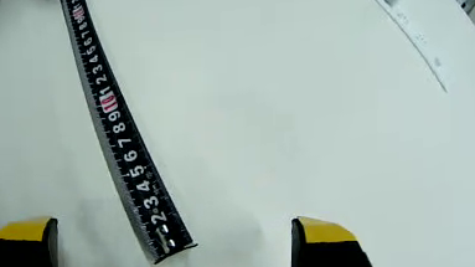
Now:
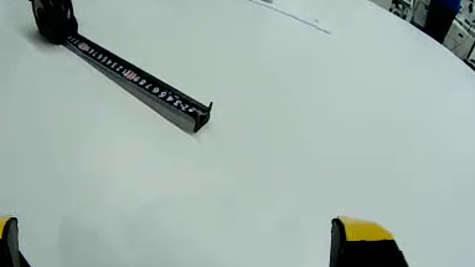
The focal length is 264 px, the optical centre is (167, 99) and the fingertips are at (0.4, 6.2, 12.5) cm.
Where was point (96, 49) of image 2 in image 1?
[92, 19]
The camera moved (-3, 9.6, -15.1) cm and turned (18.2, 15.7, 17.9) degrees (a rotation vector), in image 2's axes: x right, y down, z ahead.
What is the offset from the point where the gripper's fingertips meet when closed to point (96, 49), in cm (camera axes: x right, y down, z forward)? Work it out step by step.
Match in image 1: (92, 19)
Lens distortion: small
Without the rotation = (92, 19) rotated by (-18.2, -15.7, -17.9) degrees = (-1, 141)
Parallax in x = -1 - 96 = -97 px
Pixels from centre = -1 - 167 = -168 px
Depth = (focal length * move right - pixels from centre * move ahead) / parallax = (264 * (-3) - (-168) * (-15.1)) / (-97) = (-792 - 2536.8) / (-97) = -3328.8 / (-97) = 34.3 cm
Right of the camera ≈ -9.6 cm
Down from the camera ≈ -6.8 cm
From the fingertips = (right, down, depth) - fingertips = (-9.6, -6.8, 34.3) - (0.4, 6.2, 12.5) = (-10.0, -13.0, 21.8) cm
Between the fingers? no
